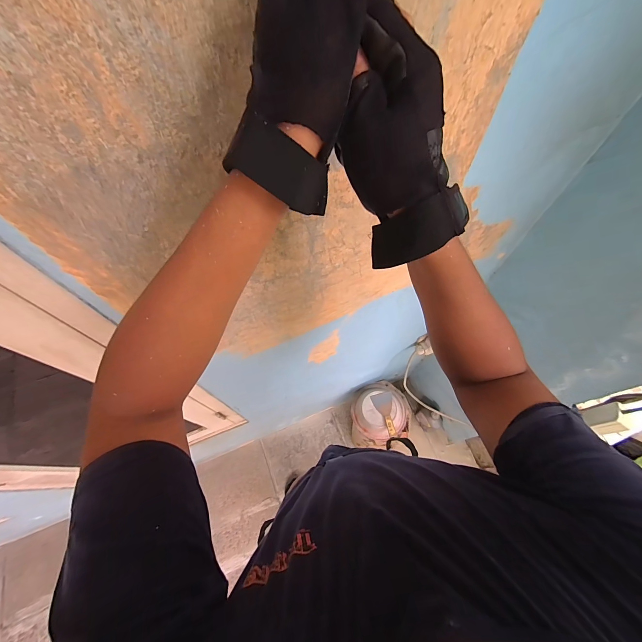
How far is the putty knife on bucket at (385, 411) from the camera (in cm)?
129.7
